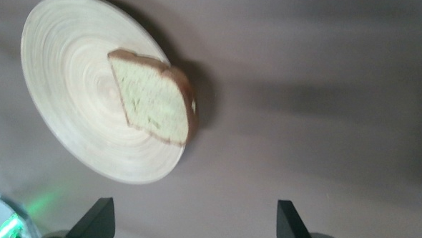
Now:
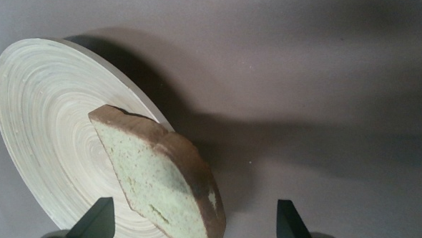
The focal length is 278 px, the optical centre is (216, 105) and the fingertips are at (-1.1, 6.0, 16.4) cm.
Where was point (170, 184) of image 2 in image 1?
[168, 98]
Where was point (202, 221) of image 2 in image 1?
[187, 118]
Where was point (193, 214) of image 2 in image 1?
[181, 115]
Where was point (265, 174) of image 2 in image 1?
[227, 105]
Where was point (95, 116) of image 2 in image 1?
[115, 54]
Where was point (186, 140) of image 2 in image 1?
[181, 71]
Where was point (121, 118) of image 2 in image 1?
[135, 57]
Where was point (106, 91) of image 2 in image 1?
[122, 38]
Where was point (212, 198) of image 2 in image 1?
[193, 107]
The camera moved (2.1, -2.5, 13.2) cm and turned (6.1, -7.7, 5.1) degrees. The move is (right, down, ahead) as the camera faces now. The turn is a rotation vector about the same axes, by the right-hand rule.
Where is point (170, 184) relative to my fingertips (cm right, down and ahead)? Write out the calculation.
In image 1: (168, 98)
Lens distortion: small
Without the rotation = (168, 98) rotated by (-6.1, 7.7, -5.1) degrees = (207, 130)
Disparity in y = 130 - 184 = -54 px
Pixels from centre = 130 - 105 = 25 px
Depth = (focal length * move down - pixels from centre * move ahead) / disparity = (278 * (-2.5) - 25 * 13.2) / (-54) = (-695 - 330) / (-54) = -1025 / (-54) = 19.0 cm
Right of the camera = (x - centre x) * depth / focal length = (170 - 216) * 19.0 / 278 = -3.1 cm
Down from the camera = (y - centre y) * depth / focal length = (184 - 105) * 19.0 / 278 = 5.4 cm
Offset = (right, down, depth) - fingertips = (-3.1, 5.4, 19.0) - (-1.1, 6.0, 16.4) = (-2.0, -0.6, 2.6) cm
Between the fingers? no
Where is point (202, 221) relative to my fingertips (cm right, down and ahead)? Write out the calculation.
In image 1: (187, 118)
Lens distortion: small
Without the rotation = (187, 118) rotated by (-6.1, 7.7, -5.1) degrees = (227, 149)
Disparity in y = 149 - 221 = -72 px
Pixels from centre = 149 - 105 = 44 px
Depth = (focal length * move down - pixels from centre * move ahead) / disparity = (278 * (-2.5) - 44 * 13.2) / (-72) = (-695 - 580.8) / (-72) = -1275.8 / (-72) = 17.7 cm
Right of the camera = (x - centre x) * depth / focal length = (202 - 216) * 17.7 / 278 = -0.9 cm
Down from the camera = (y - centre y) * depth / focal length = (221 - 105) * 17.7 / 278 = 7.4 cm
Offset = (right, down, depth) - fingertips = (-0.9, 7.4, 17.7) - (-1.1, 6.0, 16.4) = (0.2, 1.4, 1.3) cm
Between the fingers? maybe
